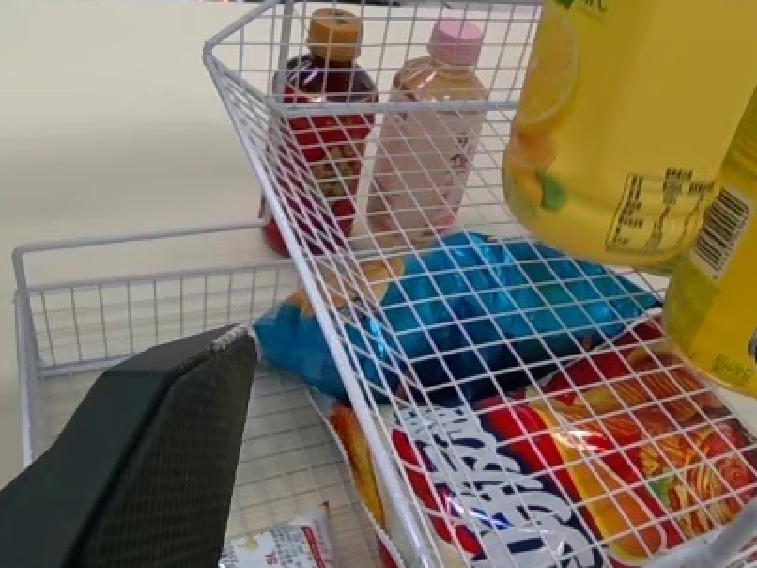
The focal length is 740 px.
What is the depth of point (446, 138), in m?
0.436
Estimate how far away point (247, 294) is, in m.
0.425
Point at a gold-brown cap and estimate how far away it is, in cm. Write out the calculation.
Position in the image: (335, 31)
Edge pixels: (308, 31), (360, 37)
Size in pixels = √((360 - 308)² + (37 - 31)²) = 52 px
True size ≈ 2.7 cm
Depth = focal length × true size / size in pixels = 740 × 2.7 / 52 = 38.4 cm
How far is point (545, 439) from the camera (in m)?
0.287
